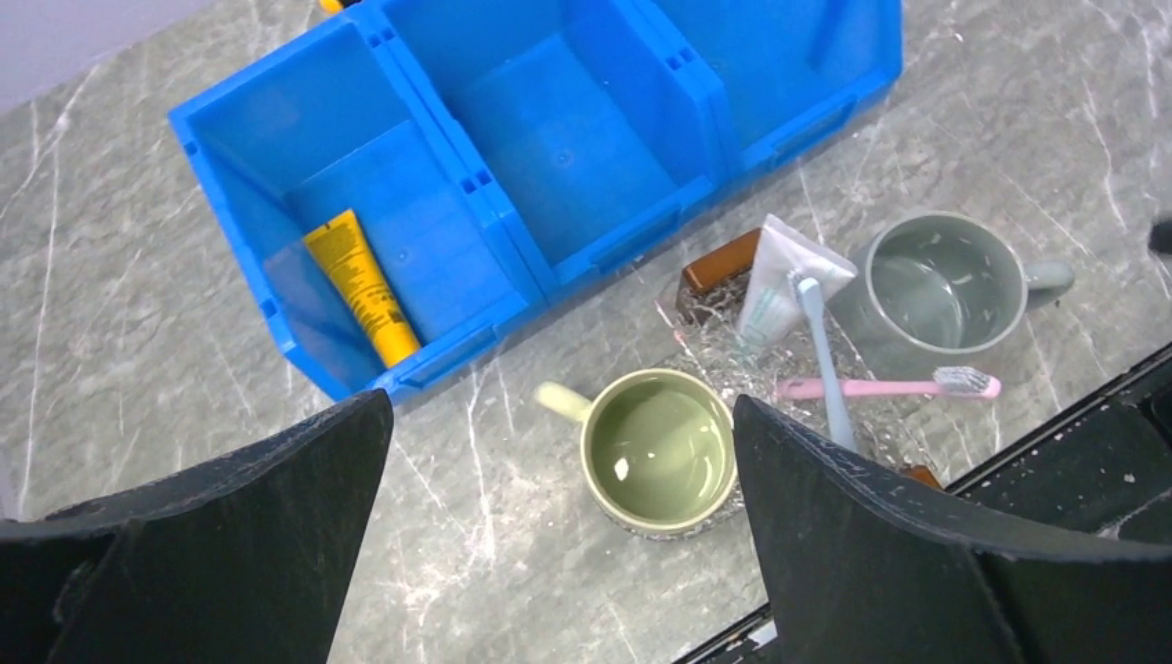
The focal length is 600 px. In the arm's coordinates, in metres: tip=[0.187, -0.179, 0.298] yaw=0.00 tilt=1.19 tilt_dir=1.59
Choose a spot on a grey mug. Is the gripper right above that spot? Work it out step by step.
Grey mug: at (941, 293)
Where the gripper would land: (592, 471)
Offset right in the image: about 0.249 m
Offset up in the image: about 0.130 m
Image right, in the arm's axes = (cos(yaw), sin(yaw)) = (cos(0.00), sin(0.00)) = (1.000, 0.000)
Image up, in the arm's axes = (-sin(yaw), cos(yaw)) = (0.000, 1.000)
Move = offset right * image right + offset up * image up = 0.249 * (1.000, 0.000) + 0.130 * (0.000, 1.000) = (0.249, 0.130) m
New position = tip + move = (0.187, -0.179) + (0.249, 0.130) = (0.436, -0.049) m
Distance to move = sqrt(0.249^2 + 0.130^2) = 0.281 m
Lined up (within 0.02 m)? 0.281 >= 0.02, so no
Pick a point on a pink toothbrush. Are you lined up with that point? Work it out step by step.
Pink toothbrush: at (958, 381)
Where the gripper would land: (592, 471)
Offset right in the image: about 0.158 m
Offset up in the image: about 0.029 m
Image right, in the arm's axes = (cos(yaw), sin(yaw)) = (cos(0.00), sin(0.00)) = (1.000, 0.000)
Image up, in the arm's axes = (-sin(yaw), cos(yaw)) = (0.000, 1.000)
Move = offset right * image right + offset up * image up = 0.158 * (1.000, 0.000) + 0.029 * (0.000, 1.000) = (0.158, 0.029) m
New position = tip + move = (0.187, -0.179) + (0.158, 0.029) = (0.345, -0.150) m
Distance to move = sqrt(0.158^2 + 0.029^2) = 0.161 m
Lined up (within 0.02 m)? 0.161 >= 0.02, so no
